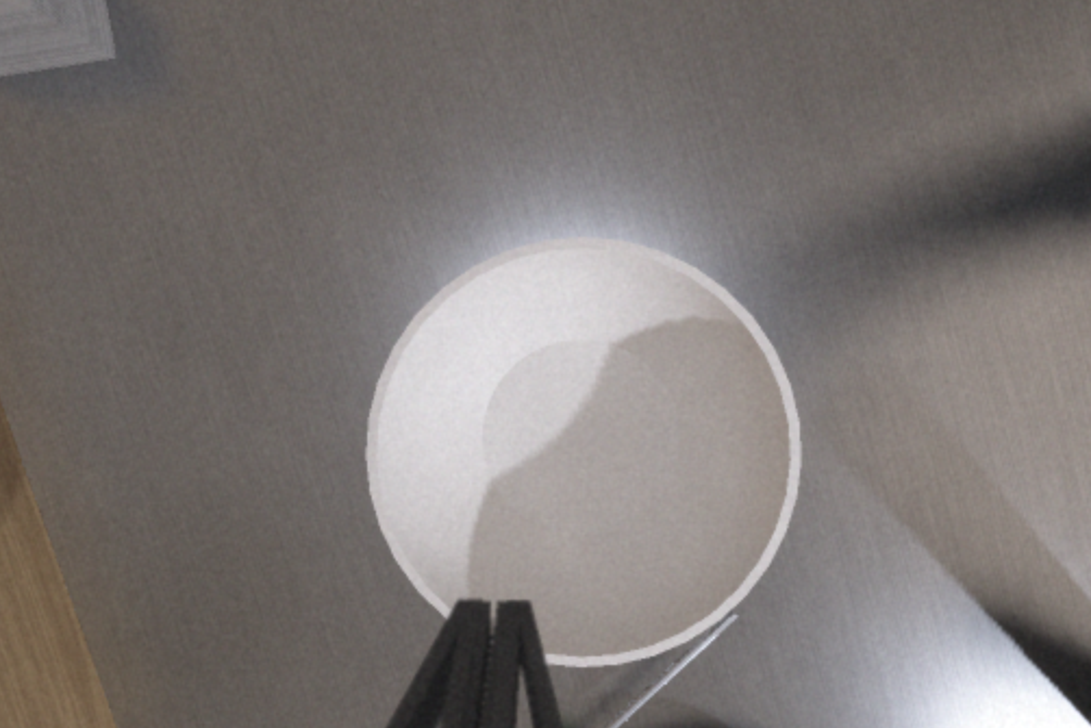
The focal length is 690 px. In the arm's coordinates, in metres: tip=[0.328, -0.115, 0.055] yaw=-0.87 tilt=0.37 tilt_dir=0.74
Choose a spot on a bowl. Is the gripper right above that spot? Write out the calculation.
Bowl: at (585, 446)
Going straight down, the gripper lands at: (537, 463)
Offset right in the picture ≈ 0.017 m
Offset up in the picture ≈ 0.006 m
Picture right, in the arm's axes = (cos(yaw), sin(yaw)) = (cos(-0.87), sin(-0.87)) = (0.645, -0.764)
Picture up, in the arm's axes = (-sin(yaw), cos(yaw)) = (0.764, 0.645)
Move = offset right * picture right + offset up * picture up = 0.017 * (0.645, -0.764) + 0.006 * (0.764, 0.645) = (0.016, -0.009) m
Target = tip + move = (0.328, -0.115) + (0.016, -0.009) = (0.344, -0.124) m
Distance to move = sqrt(0.016^2 + (-0.009)^2) = 0.018 m
Lined up (within 0.02 m)? 0.018 < 0.02, so yes
